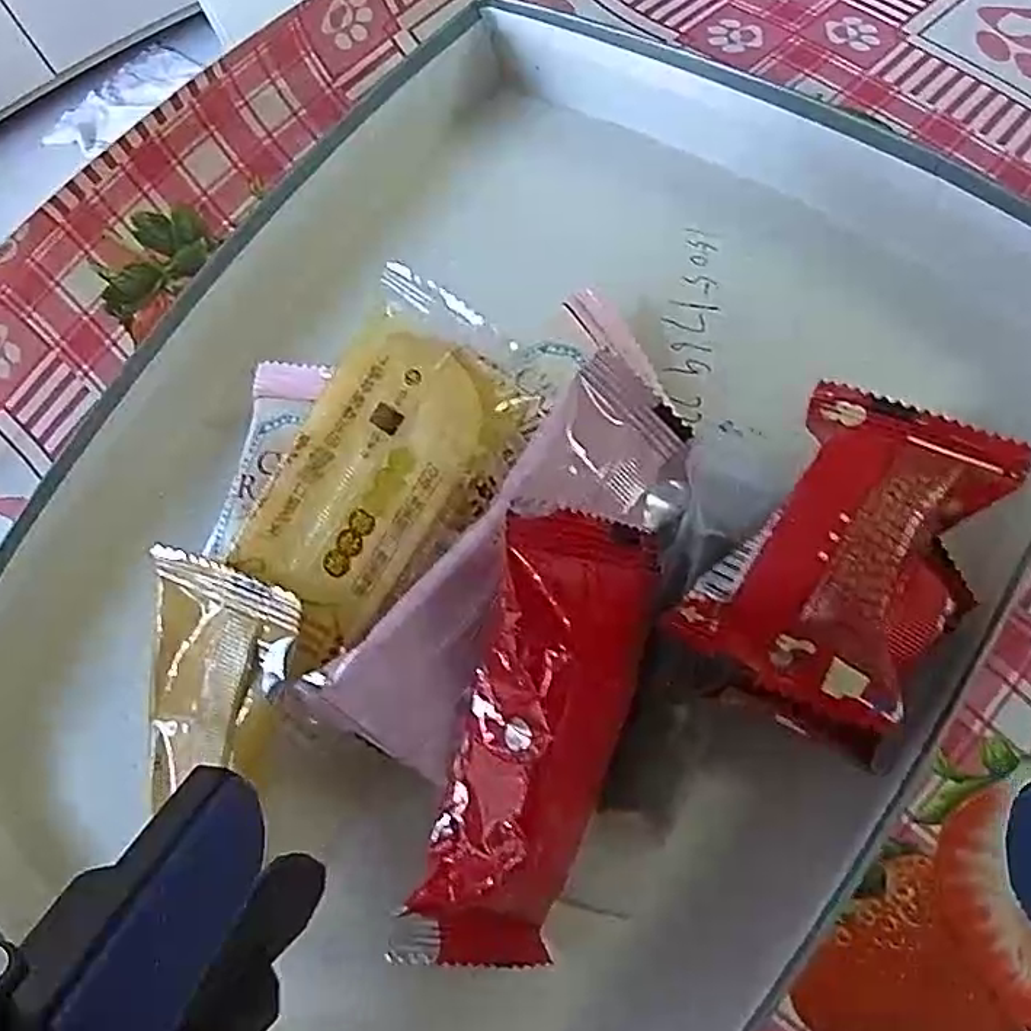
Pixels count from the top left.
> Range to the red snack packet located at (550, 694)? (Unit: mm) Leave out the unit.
159
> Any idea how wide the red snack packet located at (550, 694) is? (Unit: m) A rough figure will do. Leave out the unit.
0.03
